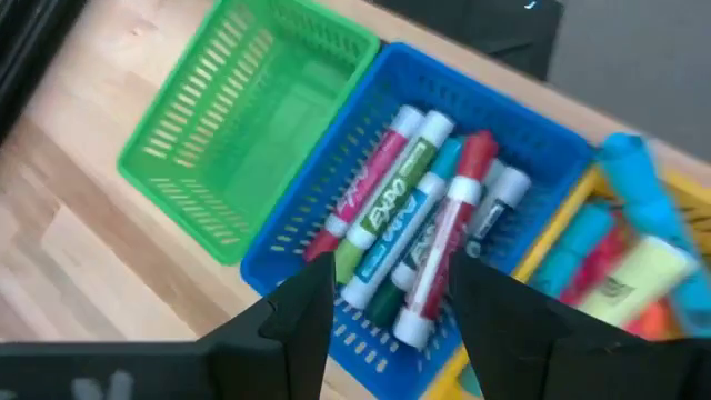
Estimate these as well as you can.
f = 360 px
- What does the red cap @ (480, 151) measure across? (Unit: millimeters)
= 16
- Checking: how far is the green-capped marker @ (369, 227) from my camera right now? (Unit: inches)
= 8.4
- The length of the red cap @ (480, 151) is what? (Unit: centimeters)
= 2.7
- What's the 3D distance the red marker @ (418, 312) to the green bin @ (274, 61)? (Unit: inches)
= 8.0
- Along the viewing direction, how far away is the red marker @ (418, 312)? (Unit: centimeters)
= 18.7
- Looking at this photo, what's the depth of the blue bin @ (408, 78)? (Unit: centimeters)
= 20.4
